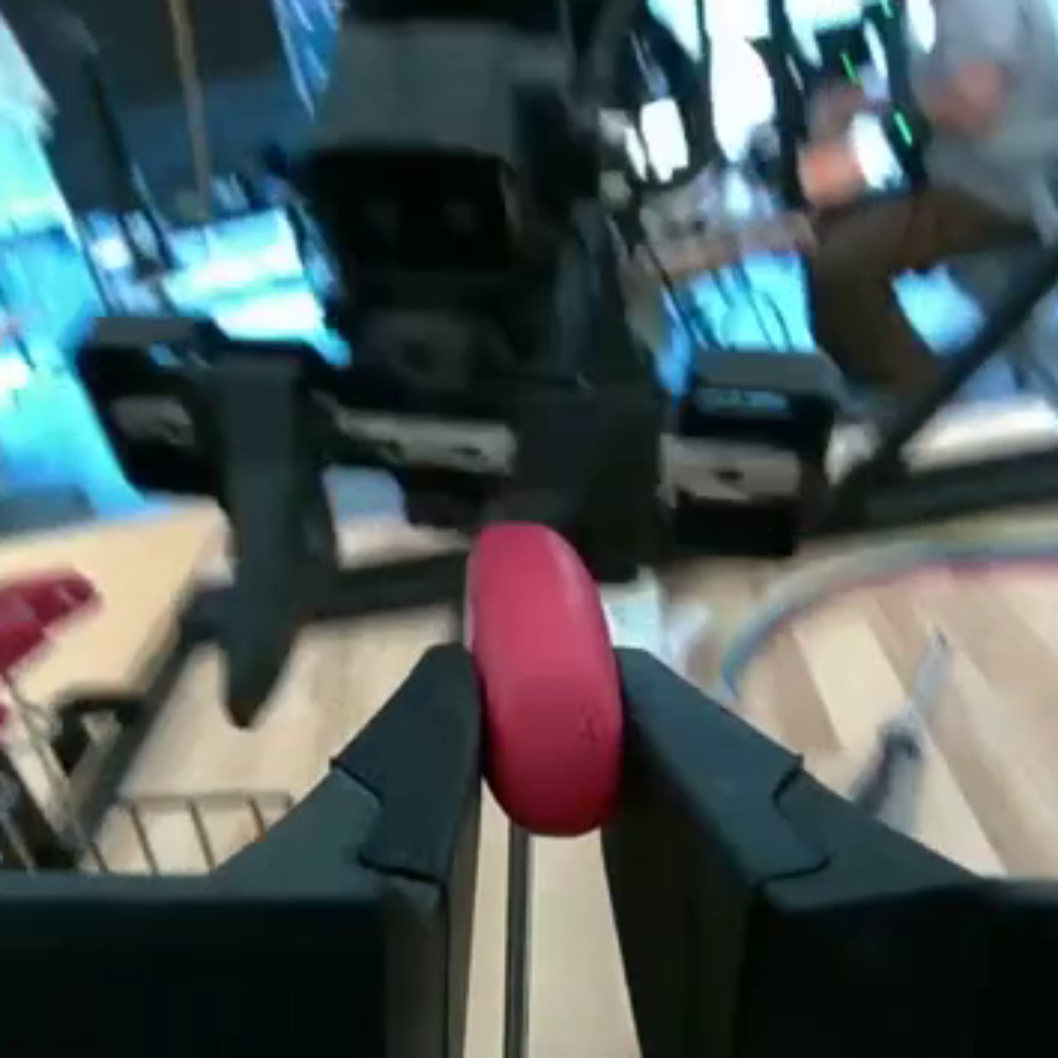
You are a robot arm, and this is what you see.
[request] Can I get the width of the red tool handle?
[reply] Around 1.3 cm.
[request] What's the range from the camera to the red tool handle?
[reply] Around 9.0 cm.
